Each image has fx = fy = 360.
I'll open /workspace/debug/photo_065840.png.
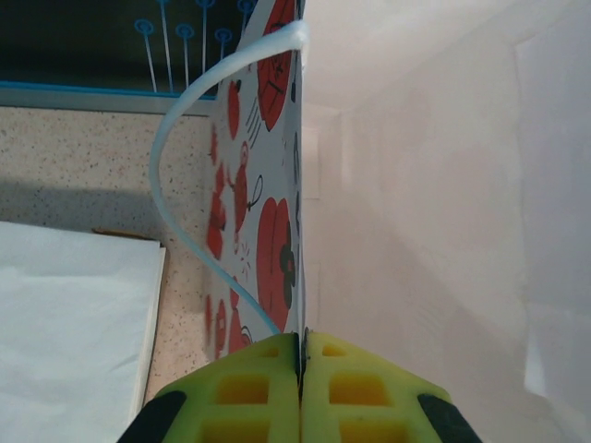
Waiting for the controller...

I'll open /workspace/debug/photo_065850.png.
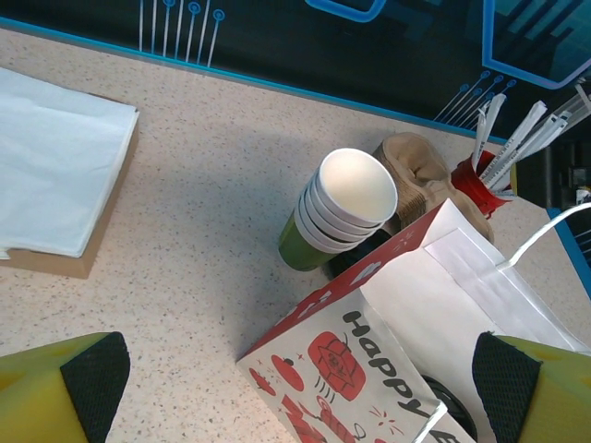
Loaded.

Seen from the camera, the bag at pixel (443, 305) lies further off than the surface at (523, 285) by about 4.3 centimeters.
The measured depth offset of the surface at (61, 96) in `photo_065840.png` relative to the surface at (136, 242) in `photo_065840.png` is 8.7 centimeters.
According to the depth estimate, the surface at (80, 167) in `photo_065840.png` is 36.9 centimeters from the camera.
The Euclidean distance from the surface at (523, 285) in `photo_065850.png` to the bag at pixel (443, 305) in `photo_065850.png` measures 6.1 centimeters.
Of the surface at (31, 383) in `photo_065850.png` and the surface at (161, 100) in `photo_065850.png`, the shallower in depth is the surface at (31, 383) in `photo_065850.png`.
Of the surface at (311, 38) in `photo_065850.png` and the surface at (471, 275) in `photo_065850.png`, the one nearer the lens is the surface at (471, 275) in `photo_065850.png`.
